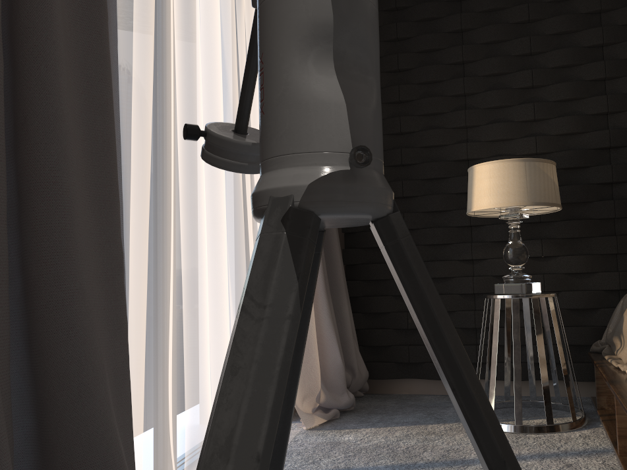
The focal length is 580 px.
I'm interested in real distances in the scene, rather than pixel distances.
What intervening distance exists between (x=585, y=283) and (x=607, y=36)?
4.60 ft

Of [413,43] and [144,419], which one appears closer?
[144,419]

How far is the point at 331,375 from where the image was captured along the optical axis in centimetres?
297

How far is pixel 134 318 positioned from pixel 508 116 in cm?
262

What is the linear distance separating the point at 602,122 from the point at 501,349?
4.64 feet

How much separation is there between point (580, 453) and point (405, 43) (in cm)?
254

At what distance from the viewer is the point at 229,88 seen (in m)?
2.11

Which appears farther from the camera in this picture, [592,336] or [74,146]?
[592,336]

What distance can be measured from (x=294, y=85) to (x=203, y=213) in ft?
4.63

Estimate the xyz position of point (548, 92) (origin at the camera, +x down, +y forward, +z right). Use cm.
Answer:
(-83, 323, 136)

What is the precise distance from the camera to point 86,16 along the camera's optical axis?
1090mm

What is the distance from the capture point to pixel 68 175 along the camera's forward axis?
0.95 metres

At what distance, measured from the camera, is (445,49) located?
11.4 ft

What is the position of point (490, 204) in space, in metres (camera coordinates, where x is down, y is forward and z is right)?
(-0.14, 2.64, 0.83)

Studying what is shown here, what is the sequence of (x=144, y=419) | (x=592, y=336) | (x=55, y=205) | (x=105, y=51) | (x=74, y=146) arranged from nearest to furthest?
(x=55, y=205), (x=74, y=146), (x=105, y=51), (x=144, y=419), (x=592, y=336)

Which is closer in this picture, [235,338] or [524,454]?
[235,338]

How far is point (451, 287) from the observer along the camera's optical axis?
3368mm

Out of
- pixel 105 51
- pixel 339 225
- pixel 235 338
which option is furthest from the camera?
pixel 105 51

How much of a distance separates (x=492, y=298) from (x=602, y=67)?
5.04 feet

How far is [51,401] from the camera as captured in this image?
894 millimetres

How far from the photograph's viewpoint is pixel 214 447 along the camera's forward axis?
318 millimetres

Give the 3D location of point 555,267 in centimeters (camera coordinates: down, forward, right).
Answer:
(18, 316, 137)

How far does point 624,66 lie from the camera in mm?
3083
